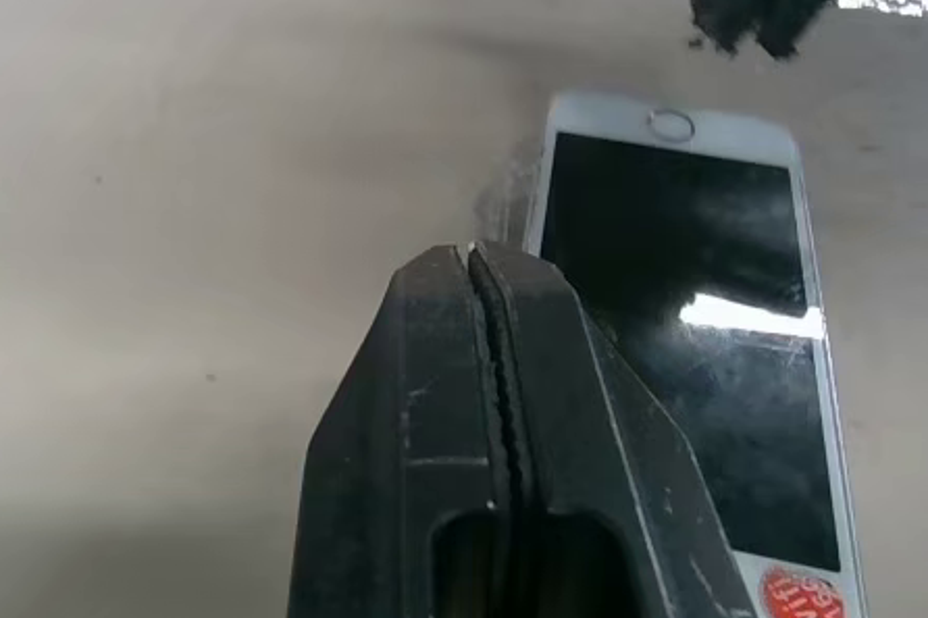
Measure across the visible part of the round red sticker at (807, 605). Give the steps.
True size ≈ 1.1 cm
Edges: (766, 605), (843, 605)
Size in the image = 843 - 766 = 77 px
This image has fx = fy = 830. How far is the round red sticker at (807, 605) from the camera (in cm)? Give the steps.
Distance from the camera = focal length * true size / size in the image = 830 * 1.1 / 77 = 11.9 cm
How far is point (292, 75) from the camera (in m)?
0.212
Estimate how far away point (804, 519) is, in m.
0.127
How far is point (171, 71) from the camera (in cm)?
21.1
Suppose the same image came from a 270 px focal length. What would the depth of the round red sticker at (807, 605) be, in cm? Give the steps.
Distance from the camera = focal length * true size / size in the image = 270 * 1.1 / 77 = 3.9 cm
